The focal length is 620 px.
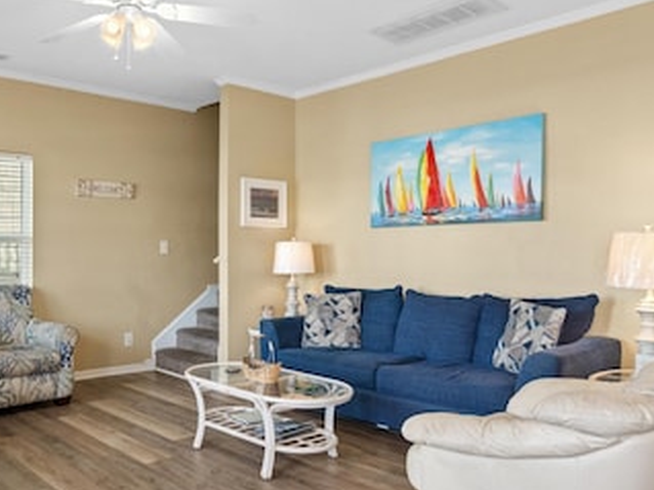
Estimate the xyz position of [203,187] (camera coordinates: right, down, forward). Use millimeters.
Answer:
(-1328, -610, 6499)

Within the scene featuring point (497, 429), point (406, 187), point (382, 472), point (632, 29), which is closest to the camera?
point (497, 429)

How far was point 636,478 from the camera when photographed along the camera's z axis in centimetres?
193

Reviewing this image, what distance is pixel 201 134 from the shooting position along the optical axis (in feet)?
21.3

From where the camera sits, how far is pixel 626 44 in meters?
4.08

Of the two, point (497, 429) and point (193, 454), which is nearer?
point (497, 429)

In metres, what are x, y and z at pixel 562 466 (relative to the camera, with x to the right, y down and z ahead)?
(0.69, 0.67, 2.01)

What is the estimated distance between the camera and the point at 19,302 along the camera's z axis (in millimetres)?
4793

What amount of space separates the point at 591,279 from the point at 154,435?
291 cm

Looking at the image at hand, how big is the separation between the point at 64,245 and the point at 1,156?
3.05 ft

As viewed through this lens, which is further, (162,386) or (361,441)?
(162,386)

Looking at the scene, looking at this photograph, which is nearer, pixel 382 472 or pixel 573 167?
pixel 382 472

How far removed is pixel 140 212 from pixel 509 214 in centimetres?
335

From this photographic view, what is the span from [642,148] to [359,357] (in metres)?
2.12

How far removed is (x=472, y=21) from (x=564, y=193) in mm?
1268

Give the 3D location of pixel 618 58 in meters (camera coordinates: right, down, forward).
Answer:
(1.71, -1.13, 4.11)

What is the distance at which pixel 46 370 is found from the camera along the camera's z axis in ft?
14.3

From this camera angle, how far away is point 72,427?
12.9 feet

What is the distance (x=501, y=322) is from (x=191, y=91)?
11.3 ft

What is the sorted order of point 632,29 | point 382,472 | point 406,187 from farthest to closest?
point 406,187 → point 632,29 → point 382,472

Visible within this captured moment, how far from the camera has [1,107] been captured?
16.1 feet

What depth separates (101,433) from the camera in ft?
12.6

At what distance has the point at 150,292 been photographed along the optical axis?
5.96 metres
